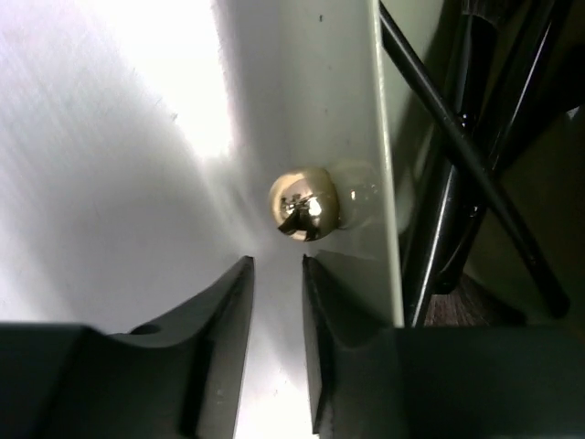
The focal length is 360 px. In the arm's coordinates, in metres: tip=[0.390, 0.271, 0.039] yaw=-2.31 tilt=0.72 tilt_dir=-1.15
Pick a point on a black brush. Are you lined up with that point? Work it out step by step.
Black brush: pixel (473, 61)
Spot straight below the gripper: (263, 248)
Offset right in the picture ~ 0.078 m
Offset up in the picture ~ 0.082 m
Picture right, in the arm's axes = (cos(yaw), sin(yaw)) = (cos(-2.31), sin(-2.31)) = (-0.674, -0.739)
Picture up, in the arm's axes = (-sin(yaw), cos(yaw)) = (0.739, -0.674)
Move = offset right * picture right + offset up * picture up = 0.078 * (-0.674, -0.739) + 0.082 * (0.739, -0.674) = (0.008, -0.113) m
Target = tip + move = (0.390, 0.271) + (0.008, -0.113) = (0.398, 0.158) m
Length of the move = sqrt(0.008**2 + (-0.113)**2) = 0.113 m
Lined up (within 0.02 m)? 0.113 >= 0.02, so no
